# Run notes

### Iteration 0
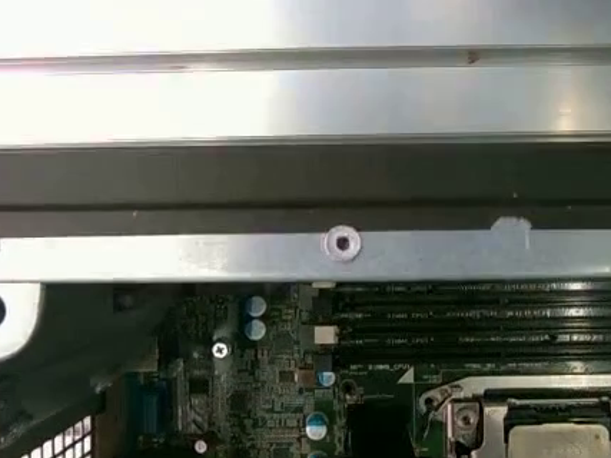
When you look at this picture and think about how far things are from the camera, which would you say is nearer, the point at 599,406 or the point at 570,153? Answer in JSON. {"answer": "point at 570,153"}
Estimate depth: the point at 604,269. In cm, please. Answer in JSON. {"answer_cm": 7.5}
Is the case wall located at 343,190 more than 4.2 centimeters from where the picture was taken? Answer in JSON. {"answer": true}
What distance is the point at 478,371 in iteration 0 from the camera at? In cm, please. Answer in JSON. {"answer_cm": 21.9}

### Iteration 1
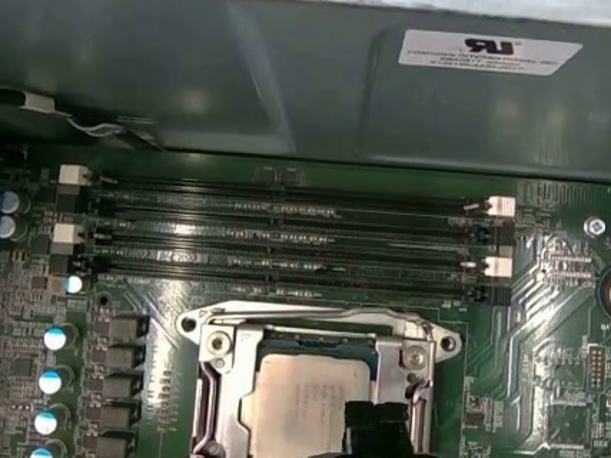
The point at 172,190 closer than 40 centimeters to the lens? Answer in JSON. {"answer": true}
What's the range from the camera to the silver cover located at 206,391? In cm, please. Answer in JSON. {"answer_cm": 20.3}
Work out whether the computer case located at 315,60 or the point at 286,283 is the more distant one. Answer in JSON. {"answer": "point at 286,283"}
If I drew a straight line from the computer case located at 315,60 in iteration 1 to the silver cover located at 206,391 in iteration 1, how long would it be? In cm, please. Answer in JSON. {"answer_cm": 13.3}

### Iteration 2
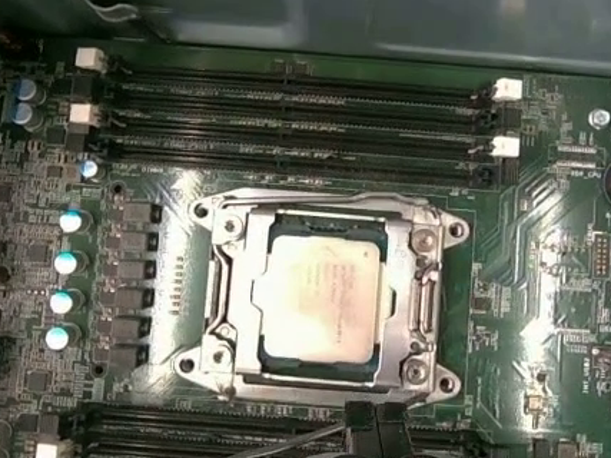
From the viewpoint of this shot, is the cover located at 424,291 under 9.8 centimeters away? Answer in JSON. {"answer": false}
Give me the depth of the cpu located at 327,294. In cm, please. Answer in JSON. {"answer_cm": 20.0}
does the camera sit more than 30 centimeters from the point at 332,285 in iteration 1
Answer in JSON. {"answer": false}

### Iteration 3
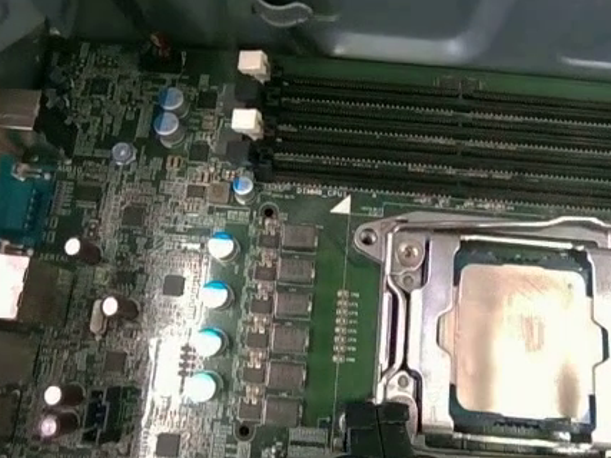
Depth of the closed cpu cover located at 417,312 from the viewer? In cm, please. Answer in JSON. {"answer_cm": 16.8}
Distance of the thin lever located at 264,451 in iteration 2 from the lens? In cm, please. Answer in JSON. {"answer_cm": 19.9}
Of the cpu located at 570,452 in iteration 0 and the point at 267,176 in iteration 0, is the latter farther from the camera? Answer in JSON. {"answer": false}
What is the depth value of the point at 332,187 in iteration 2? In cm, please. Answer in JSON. {"answer_cm": 20.9}
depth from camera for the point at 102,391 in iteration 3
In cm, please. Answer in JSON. {"answer_cm": 16.2}
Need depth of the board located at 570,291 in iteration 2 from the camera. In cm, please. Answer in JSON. {"answer_cm": 20.4}
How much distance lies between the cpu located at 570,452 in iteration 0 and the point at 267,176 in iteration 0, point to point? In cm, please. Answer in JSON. {"answer_cm": 19.0}
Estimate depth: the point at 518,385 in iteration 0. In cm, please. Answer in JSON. {"answer_cm": 21.7}
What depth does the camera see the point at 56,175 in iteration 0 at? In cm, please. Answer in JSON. {"answer_cm": 7.9}
